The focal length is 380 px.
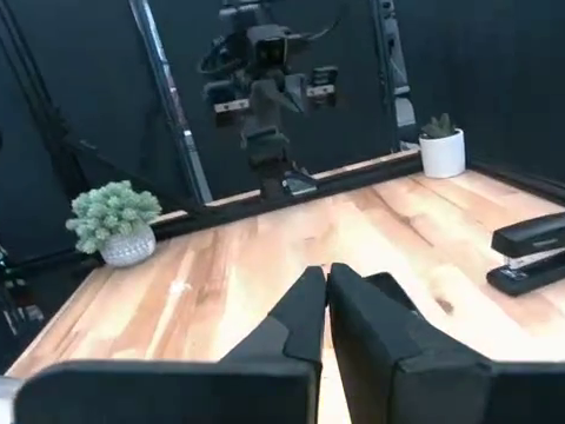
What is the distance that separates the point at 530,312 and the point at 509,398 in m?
0.360

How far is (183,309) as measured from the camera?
48.9 cm

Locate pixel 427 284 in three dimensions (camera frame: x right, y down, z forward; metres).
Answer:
(0.157, 0.078, 0.407)

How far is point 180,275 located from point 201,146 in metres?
0.911

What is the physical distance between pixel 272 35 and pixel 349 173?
14.70 inches

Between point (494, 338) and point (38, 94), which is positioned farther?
point (38, 94)

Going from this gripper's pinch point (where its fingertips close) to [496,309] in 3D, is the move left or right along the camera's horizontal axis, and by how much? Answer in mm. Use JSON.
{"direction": "right", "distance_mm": 184}

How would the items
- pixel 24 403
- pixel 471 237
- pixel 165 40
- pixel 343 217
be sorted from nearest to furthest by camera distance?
pixel 24 403 → pixel 471 237 → pixel 343 217 → pixel 165 40

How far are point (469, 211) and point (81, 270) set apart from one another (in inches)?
27.16

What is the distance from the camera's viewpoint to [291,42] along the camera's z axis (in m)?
0.508

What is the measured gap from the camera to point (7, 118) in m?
0.707

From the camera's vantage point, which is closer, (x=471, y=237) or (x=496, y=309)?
(x=496, y=309)

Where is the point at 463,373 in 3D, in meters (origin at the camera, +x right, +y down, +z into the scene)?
(0.019, 0.017, 0.039)

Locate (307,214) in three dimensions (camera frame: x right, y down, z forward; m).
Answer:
(0.046, 0.005, 0.695)

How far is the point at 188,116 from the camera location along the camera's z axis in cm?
138.0

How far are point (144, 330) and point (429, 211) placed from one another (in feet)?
1.424

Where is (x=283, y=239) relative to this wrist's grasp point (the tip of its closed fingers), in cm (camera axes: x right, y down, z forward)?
(-1.1, 2.6, 51.0)

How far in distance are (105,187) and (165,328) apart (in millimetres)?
315

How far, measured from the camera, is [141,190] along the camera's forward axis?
28.51 inches

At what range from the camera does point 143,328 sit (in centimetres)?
47.0

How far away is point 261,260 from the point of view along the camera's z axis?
1.849 feet

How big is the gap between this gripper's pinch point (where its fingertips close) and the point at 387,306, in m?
0.033

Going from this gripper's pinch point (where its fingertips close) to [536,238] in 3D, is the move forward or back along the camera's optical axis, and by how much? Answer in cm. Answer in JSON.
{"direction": "forward", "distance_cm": 23.3}

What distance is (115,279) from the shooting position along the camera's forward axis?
2.091 ft

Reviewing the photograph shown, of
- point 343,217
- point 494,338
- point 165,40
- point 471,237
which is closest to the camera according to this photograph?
point 494,338

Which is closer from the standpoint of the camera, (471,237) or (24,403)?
(24,403)

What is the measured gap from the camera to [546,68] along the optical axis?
142.4cm
